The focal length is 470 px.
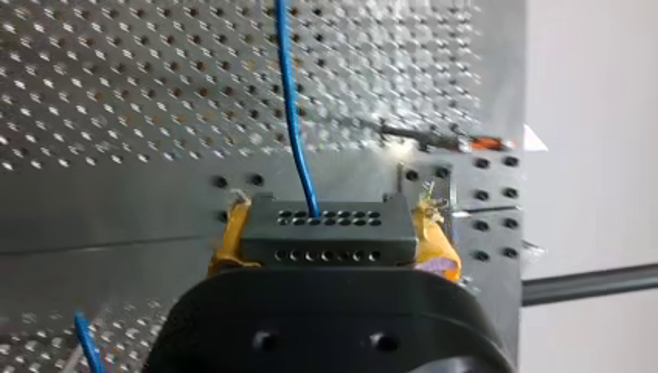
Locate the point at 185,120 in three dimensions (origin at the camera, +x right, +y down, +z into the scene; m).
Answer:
(-0.119, -0.065, 0.385)

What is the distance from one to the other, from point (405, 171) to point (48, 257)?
0.316 m

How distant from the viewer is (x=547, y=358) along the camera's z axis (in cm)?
59.9

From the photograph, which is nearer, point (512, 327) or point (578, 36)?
point (578, 36)

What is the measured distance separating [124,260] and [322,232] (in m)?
0.336

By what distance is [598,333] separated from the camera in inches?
24.09

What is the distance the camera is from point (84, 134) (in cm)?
37.2

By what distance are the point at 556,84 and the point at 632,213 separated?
179 mm

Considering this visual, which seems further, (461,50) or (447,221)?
(447,221)

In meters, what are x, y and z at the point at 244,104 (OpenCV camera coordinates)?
(-0.074, -0.080, 0.398)

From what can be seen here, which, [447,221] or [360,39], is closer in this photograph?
[360,39]

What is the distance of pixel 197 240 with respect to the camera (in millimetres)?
404

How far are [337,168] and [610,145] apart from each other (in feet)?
0.963

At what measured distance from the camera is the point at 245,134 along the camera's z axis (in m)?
0.400

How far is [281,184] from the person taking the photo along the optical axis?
0.416 meters

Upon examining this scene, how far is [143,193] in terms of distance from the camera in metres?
0.388

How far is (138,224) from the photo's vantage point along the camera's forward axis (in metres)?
0.392

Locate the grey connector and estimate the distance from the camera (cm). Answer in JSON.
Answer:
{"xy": [322, 229], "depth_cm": 11.0}
